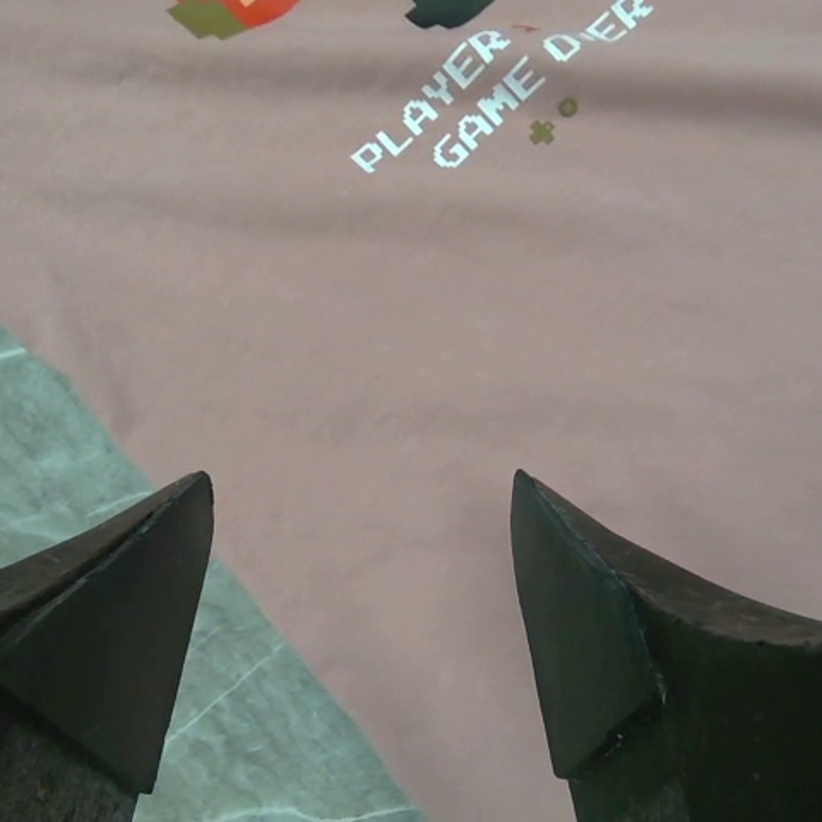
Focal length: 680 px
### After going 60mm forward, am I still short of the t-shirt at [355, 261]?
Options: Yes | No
Yes

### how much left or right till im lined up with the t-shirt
left by 7mm

